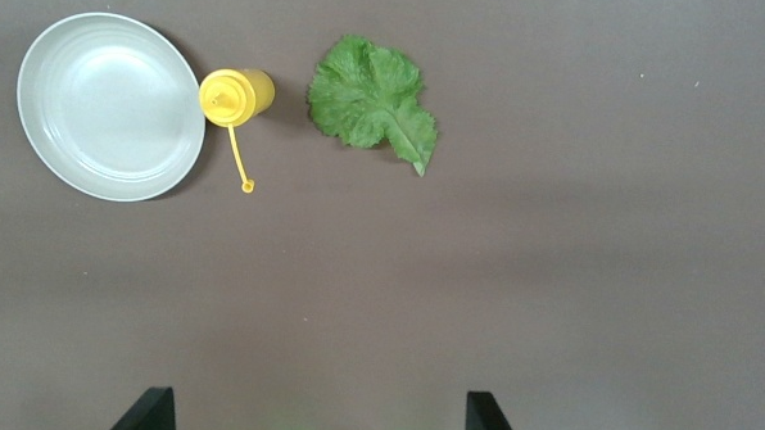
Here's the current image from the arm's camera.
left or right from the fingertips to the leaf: right
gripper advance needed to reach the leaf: 395 millimeters
